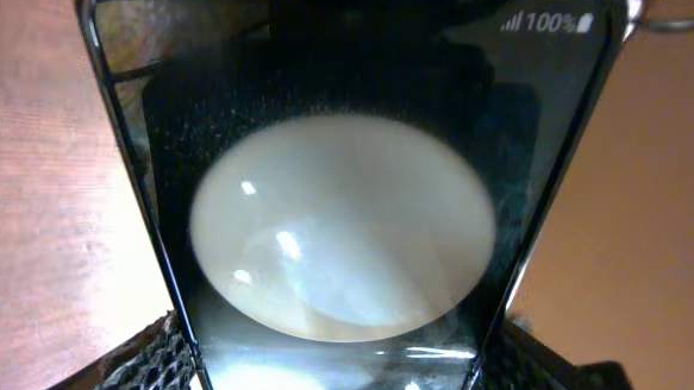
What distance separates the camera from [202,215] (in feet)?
0.240

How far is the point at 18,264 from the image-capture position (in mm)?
157

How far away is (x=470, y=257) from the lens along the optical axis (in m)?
0.077

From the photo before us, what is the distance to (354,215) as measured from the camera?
0.073 m

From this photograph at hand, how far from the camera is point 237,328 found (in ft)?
0.291

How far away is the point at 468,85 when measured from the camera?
0.203 ft

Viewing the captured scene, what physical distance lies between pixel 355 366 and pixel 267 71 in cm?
7.3

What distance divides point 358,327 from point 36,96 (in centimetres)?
13.6

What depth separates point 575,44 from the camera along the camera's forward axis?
0.186 ft

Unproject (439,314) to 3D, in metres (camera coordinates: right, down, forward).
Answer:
(0.020, 0.026, 0.085)

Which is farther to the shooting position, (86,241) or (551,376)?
(86,241)

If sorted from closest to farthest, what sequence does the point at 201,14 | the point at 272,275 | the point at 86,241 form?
1. the point at 201,14
2. the point at 272,275
3. the point at 86,241

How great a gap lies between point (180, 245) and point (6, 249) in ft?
0.415

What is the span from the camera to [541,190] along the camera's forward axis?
0.069m

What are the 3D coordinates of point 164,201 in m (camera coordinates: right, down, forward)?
(-0.034, 0.001, 0.072)

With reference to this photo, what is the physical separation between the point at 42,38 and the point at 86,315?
136 mm

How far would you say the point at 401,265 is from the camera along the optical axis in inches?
3.09

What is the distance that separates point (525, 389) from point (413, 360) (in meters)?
0.027

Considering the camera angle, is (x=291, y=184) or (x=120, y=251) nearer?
(x=291, y=184)

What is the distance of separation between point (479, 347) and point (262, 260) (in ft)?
0.178

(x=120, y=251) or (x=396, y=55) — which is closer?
(x=396, y=55)

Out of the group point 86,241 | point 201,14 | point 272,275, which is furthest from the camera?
point 86,241

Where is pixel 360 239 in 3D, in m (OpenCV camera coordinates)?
(0.003, 0.009, 0.076)
